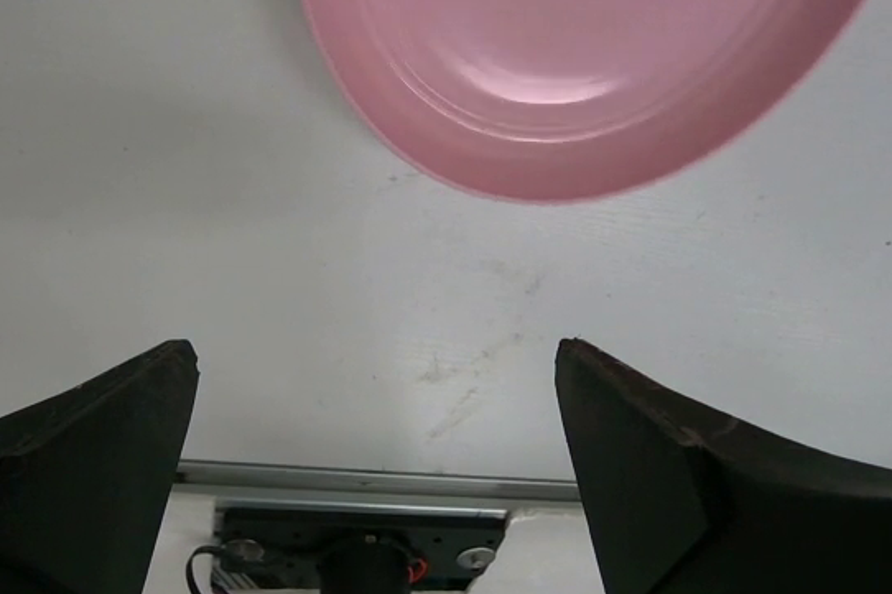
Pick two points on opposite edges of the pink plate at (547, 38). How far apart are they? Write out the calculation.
Actual size ≈ 19.0 cm
Edges: (318, 39), (831, 39)
Size in pixels = 831 - 318 = 513 px
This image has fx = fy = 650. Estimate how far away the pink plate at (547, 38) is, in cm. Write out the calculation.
Depth = focal length · actual size / size in pixels = 650 · 19.0 / 513 = 24.1 cm
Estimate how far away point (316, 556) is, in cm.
44.7
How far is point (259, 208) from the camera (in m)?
0.28
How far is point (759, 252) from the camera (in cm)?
32.3
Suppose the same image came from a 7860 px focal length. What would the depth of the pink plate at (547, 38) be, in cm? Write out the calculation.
Depth = focal length · actual size / size in pixels = 7860 · 19.0 / 513 = 291.1 cm
